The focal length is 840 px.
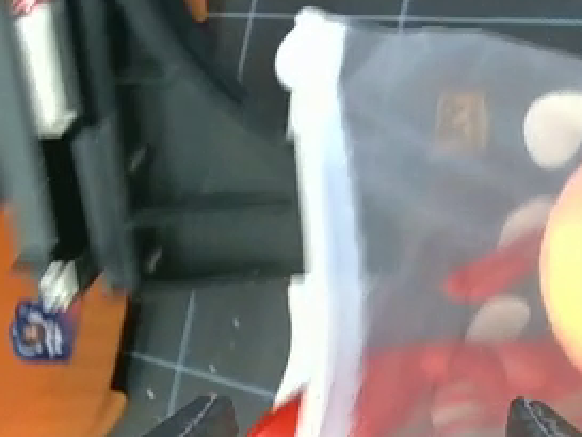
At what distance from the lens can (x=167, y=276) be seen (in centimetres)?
24.7

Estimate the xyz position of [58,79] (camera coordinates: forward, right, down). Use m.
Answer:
(0.215, -0.056, -0.033)

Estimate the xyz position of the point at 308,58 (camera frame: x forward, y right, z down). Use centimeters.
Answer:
(24.2, 0.5, -4.4)

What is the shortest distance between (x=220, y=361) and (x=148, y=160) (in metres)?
0.268

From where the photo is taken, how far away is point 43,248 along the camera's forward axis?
224 mm

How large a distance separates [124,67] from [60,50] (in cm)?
2.0

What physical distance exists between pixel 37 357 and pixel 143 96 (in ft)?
0.838

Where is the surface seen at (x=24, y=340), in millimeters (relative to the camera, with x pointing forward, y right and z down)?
(440, -136, 63)

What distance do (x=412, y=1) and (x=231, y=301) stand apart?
0.195 m

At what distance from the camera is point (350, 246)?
0.234 m

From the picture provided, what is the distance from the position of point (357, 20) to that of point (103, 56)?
27.4 cm

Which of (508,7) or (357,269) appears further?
(508,7)

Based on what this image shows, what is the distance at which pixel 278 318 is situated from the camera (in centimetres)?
47.1

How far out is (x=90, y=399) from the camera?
49.1cm

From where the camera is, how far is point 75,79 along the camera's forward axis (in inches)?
8.61

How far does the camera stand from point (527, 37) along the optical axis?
41.3cm

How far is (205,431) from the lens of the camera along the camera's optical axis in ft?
0.395

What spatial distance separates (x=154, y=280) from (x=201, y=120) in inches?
1.86

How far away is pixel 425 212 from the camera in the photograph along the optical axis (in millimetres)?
249
